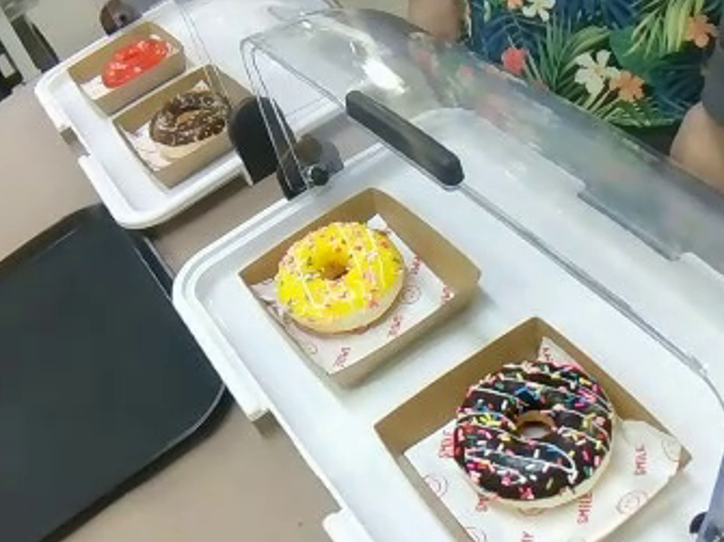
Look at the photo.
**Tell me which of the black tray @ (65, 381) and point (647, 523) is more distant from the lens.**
the black tray @ (65, 381)

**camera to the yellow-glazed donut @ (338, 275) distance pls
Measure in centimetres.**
57.7 cm

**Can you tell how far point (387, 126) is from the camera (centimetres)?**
38.4 cm

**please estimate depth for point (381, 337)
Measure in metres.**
0.542 m

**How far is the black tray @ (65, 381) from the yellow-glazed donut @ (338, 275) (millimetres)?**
249 mm

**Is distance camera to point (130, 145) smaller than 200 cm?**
yes

